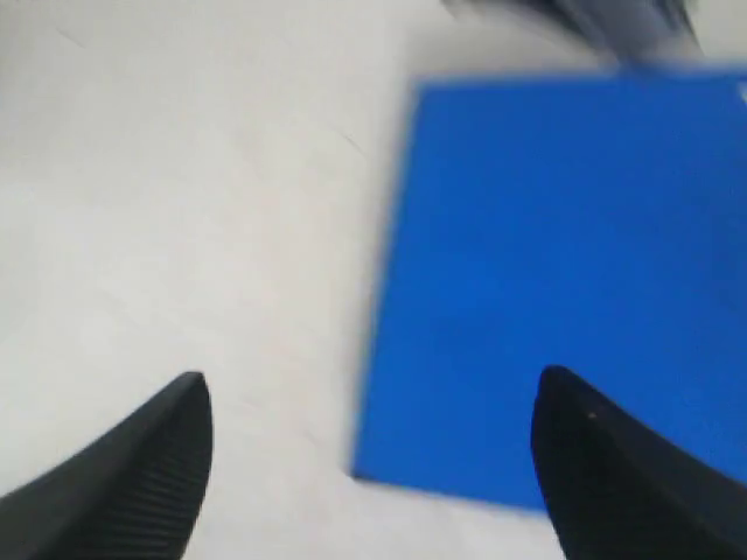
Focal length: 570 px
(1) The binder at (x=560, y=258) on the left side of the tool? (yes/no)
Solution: no
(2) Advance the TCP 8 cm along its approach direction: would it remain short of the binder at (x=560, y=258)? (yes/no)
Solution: yes
